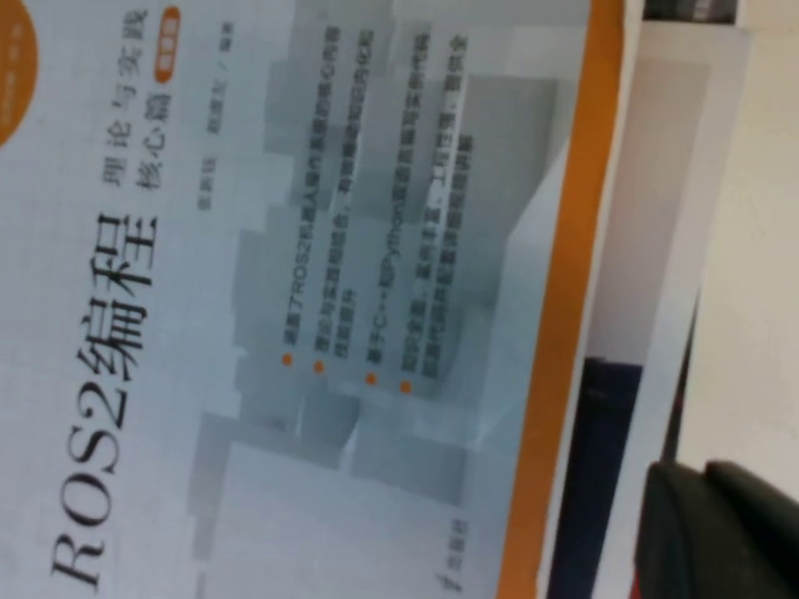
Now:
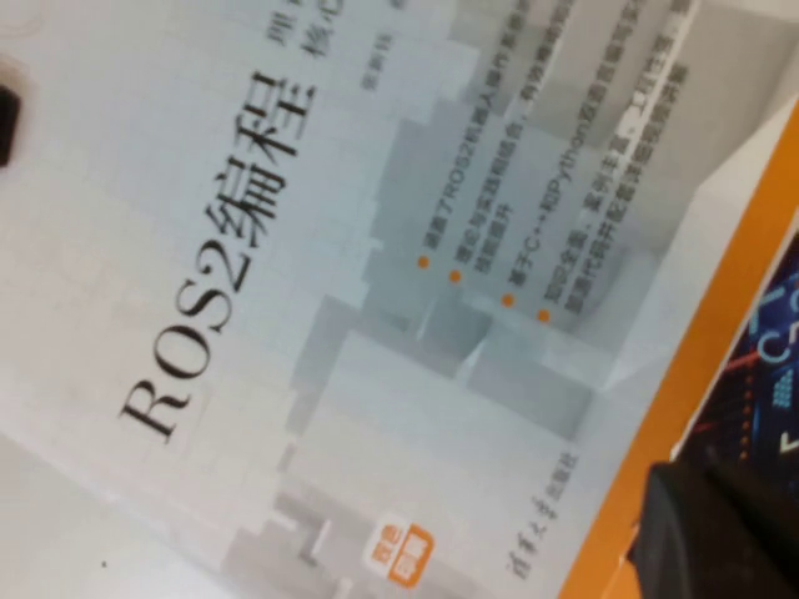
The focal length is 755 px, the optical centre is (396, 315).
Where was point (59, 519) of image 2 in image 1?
out of view
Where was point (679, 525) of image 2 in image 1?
on the gripper
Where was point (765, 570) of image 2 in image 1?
on the gripper
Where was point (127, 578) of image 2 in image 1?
out of view
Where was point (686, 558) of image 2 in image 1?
on the gripper
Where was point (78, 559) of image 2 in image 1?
out of view
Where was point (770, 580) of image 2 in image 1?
on the gripper
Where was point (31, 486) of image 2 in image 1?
out of view
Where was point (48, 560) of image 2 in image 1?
out of view
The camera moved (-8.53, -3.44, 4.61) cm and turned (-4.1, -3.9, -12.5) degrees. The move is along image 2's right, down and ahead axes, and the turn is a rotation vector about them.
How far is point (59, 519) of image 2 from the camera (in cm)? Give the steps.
Same point in image 1: out of view, so can't triangulate
Depth by eye ≈ 34.0 cm
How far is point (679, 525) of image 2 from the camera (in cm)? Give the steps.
Same point in image 1: it moves with the camera, so can't triangulate
Depth by eye ≈ 9.7 cm
